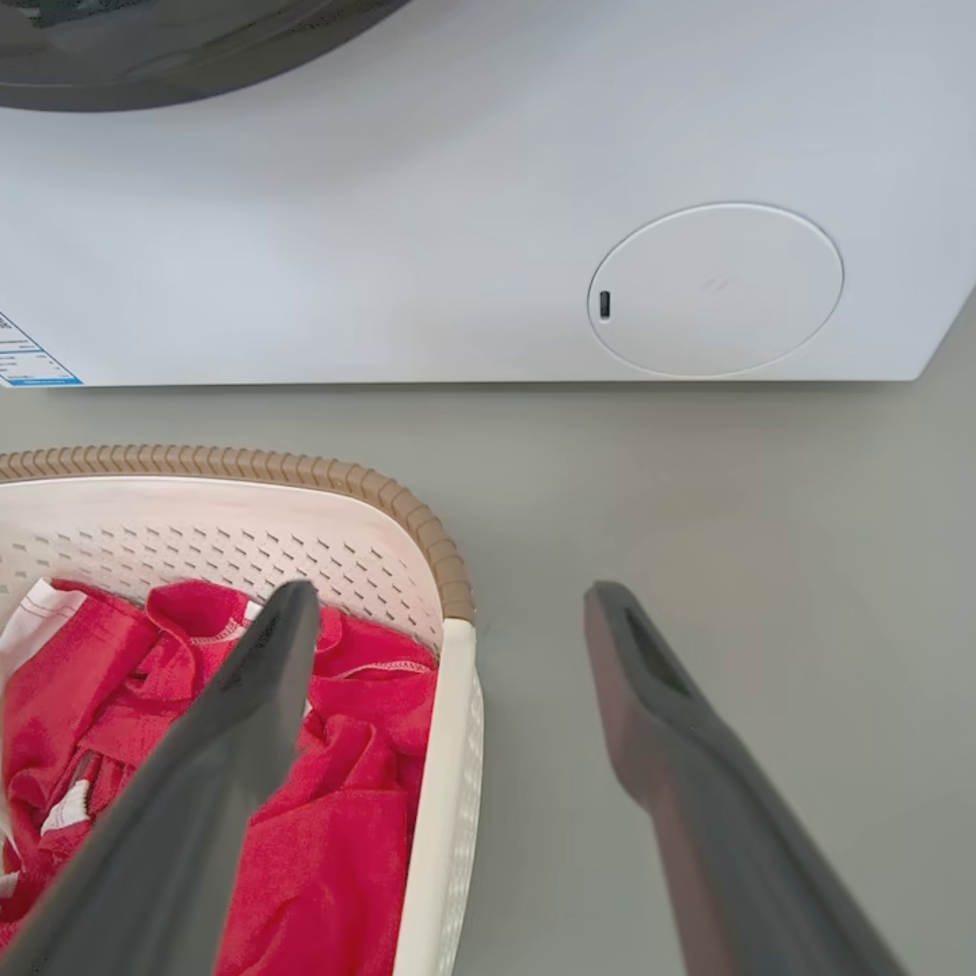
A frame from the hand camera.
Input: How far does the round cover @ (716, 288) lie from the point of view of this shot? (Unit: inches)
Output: 10.7 inches
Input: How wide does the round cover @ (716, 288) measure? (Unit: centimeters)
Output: 9.9 centimeters
